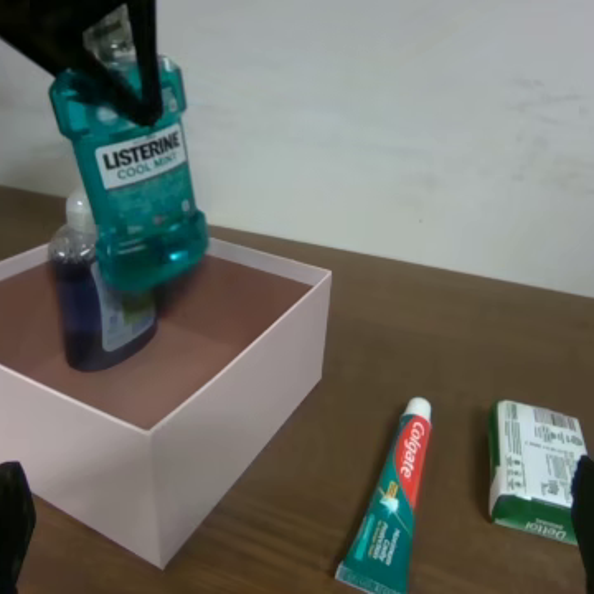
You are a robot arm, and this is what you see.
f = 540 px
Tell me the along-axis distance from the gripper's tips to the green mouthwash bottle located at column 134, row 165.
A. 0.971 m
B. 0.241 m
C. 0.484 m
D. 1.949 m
B
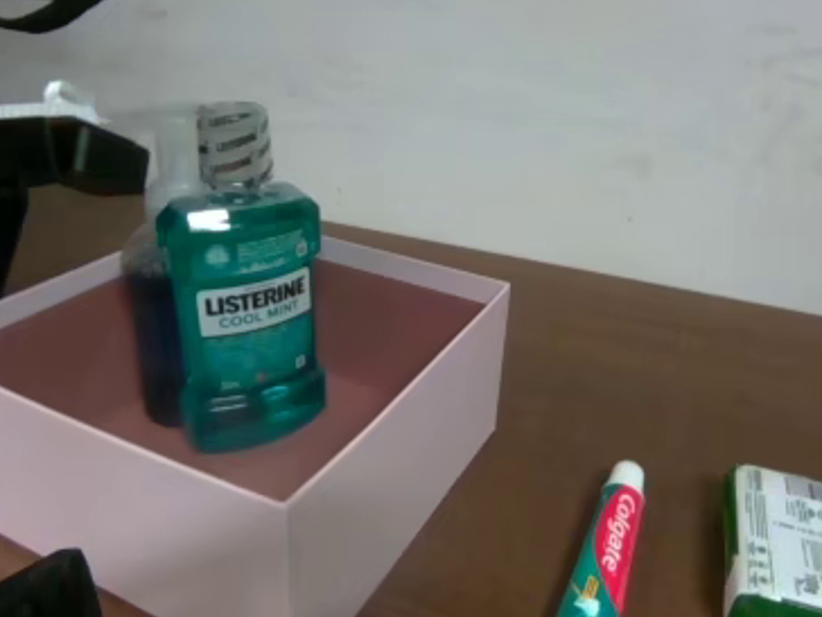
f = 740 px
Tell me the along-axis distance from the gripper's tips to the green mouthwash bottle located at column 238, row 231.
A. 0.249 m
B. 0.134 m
A
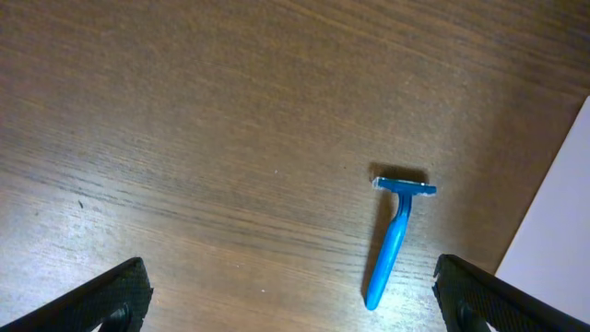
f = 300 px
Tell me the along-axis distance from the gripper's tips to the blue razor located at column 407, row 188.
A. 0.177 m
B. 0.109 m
B
